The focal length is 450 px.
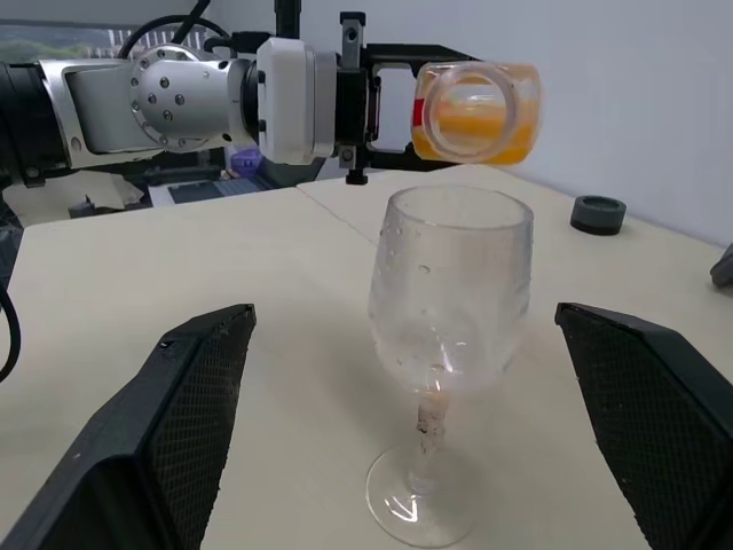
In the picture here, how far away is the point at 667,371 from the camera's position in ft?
0.221

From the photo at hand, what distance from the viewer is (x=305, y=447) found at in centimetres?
28.3

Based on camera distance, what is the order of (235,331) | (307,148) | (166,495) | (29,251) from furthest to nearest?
(29,251)
(307,148)
(235,331)
(166,495)

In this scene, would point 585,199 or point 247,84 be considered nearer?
point 247,84

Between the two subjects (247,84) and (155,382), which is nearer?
(155,382)

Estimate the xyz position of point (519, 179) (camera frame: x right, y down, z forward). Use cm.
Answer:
(27.6, -16.6, 78.4)

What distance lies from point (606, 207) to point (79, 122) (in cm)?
61.1

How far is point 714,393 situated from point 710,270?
522 mm

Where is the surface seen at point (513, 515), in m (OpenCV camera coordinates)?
(0.083, 0.131, 0.244)

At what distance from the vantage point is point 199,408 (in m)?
0.070

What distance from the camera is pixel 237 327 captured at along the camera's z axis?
9.2 centimetres

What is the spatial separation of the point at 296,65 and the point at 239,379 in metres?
0.166

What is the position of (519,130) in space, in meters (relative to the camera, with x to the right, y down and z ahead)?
(0.065, -0.059, 0.184)

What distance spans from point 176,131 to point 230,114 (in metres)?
0.034

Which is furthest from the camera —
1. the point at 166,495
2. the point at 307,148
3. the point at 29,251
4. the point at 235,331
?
the point at 29,251

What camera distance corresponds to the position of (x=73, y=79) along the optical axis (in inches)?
9.30

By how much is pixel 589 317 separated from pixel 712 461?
1.38 inches

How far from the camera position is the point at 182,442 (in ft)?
0.212

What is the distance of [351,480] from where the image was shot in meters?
0.263

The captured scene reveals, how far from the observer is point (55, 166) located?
9.76 inches

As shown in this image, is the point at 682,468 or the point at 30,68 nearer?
the point at 682,468

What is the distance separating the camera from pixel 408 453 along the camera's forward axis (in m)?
0.279

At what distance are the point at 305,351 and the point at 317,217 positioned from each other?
0.300 metres
